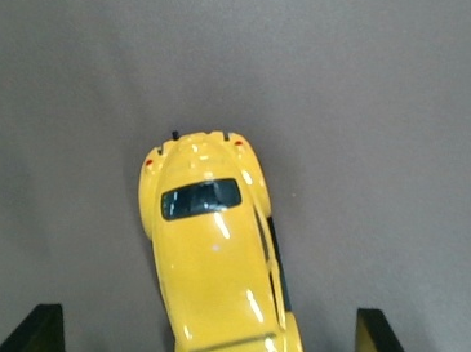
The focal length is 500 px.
(1) In end-effector terms, how much left/right and up/down until the tool tip points at the yellow beetle car at (220, 279) in cm?
Solution: Right by 0.2cm / up by 1.3cm.
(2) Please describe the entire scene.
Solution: A glossy yellow toy car with rounded fenders, a dark window and small red lights rests on a plain grey surface. It is seen from above, and its lower end extends beyond the bottom edge of the photo. The tips of two dark gripper fingers are visible at the lower left and lower right.
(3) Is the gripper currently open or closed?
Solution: The gripper is open, with its two dark fingers set well apart.
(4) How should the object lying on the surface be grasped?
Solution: It should be gripped gently across its two long sides, near the middle of the body, so that it does not roll or slip.
